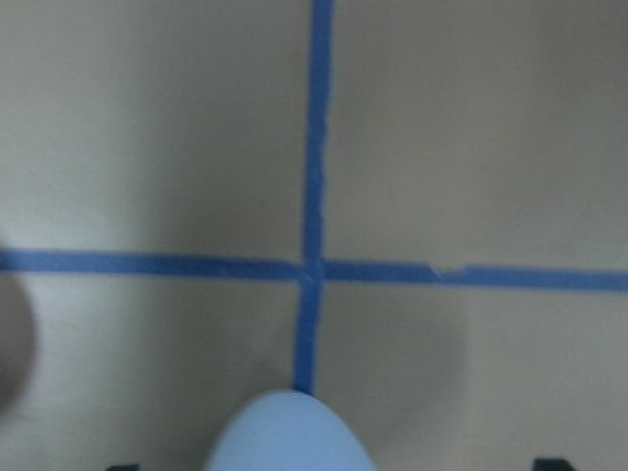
- How far apart, point to point, are pixel (479,223) and pixel (212,278)? Measure in inches. Roughly is fine.
- approx. 5 inches
- What is the distance between pixel (386,269) and pixel (540,180), measured point to point? Measure in inches. Roughly is fine.
- approx. 3 inches
- Checking: how far is pixel (595,34) from my camera right now? Measure in inches. Roughly is fine.
- approx. 11 inches
- What distance separates pixel (540,180) from the camera? Measure in inches. Roughly is fine.
- approx. 11 inches
- Please report the distance between the lens and pixel (386,269). Measure in inches. Roughly is fine.
- approx. 12 inches
- Distance from pixel (84,179) to pixel (595,34)? Measure in inches. Roughly is fine.
- approx. 9 inches
